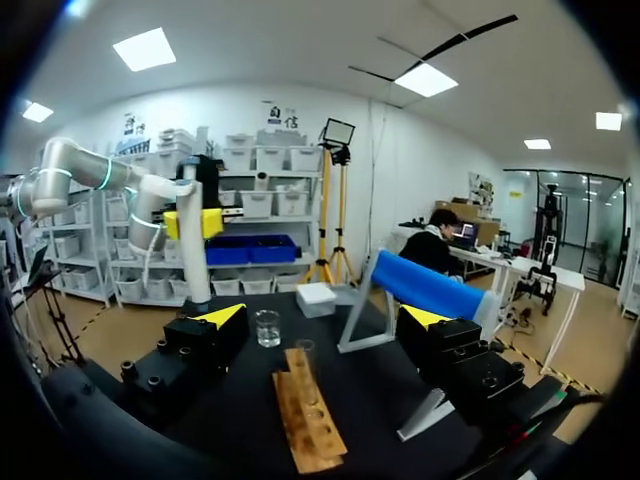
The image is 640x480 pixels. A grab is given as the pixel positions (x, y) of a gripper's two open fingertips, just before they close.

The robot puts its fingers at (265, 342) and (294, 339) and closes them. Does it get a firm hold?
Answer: No

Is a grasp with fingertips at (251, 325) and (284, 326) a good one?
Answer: Yes

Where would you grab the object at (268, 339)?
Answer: [[252, 327], [283, 324]]

